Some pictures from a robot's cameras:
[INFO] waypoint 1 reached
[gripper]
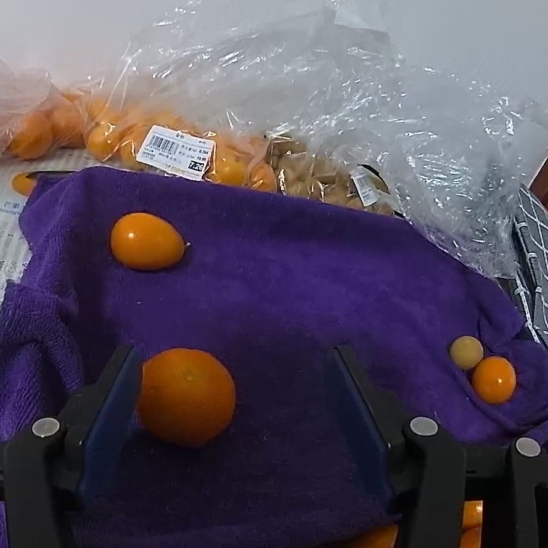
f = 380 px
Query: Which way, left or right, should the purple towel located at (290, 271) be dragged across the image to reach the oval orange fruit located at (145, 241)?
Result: Left.
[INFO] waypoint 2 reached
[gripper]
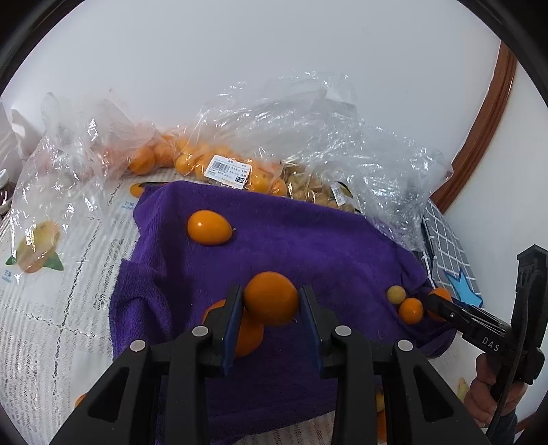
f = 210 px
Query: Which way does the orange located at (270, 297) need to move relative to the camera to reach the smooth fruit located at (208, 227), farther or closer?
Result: Farther.
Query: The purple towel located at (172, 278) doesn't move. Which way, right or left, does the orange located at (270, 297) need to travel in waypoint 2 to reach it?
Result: Left.
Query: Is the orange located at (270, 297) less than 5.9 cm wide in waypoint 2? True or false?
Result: True.
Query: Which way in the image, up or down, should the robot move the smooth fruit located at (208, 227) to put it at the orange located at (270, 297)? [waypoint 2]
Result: Down.
